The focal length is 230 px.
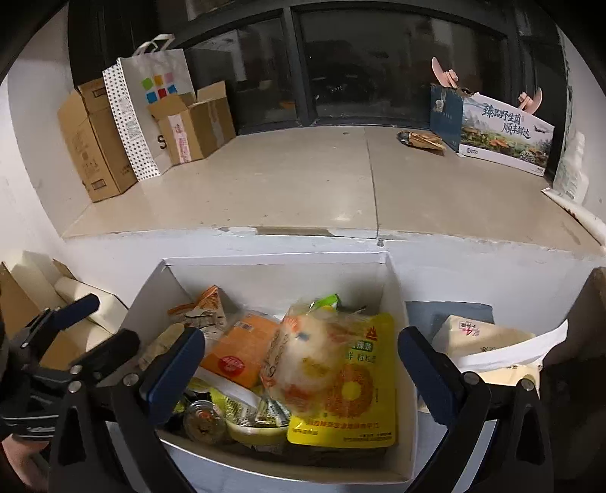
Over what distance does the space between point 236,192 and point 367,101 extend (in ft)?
1.746

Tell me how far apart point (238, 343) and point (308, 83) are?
716 mm

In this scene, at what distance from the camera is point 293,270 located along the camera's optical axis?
25.9 centimetres

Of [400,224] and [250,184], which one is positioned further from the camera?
[250,184]

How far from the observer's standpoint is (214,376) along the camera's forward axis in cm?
18.4

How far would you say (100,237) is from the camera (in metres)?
0.378

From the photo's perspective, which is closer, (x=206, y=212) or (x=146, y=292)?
(x=146, y=292)

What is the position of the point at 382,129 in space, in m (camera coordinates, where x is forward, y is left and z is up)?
(0.547, -0.235, 0.371)

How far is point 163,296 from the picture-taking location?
0.275 meters

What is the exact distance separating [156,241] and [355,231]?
12.02 inches

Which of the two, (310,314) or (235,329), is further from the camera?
(235,329)

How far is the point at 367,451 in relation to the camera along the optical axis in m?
0.162

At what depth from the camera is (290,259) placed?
25.1 cm

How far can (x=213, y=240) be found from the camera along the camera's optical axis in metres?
0.297

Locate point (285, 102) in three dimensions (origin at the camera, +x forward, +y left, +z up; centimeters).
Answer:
(62.5, 4.2, 51.4)

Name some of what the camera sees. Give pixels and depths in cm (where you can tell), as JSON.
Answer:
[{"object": "white cardboard box", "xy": [277, 266], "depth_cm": 25.6}, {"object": "yellow packet", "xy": [360, 387], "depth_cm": 16.8}, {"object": "round bread packet", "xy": [314, 357], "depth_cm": 17.8}, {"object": "white ledge", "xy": [303, 197], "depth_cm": 31.0}, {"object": "tissue box", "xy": [489, 345], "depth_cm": 16.1}, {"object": "printed gift box", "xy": [500, 129]}]

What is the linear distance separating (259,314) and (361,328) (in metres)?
0.165

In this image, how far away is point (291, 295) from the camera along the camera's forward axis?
0.942ft
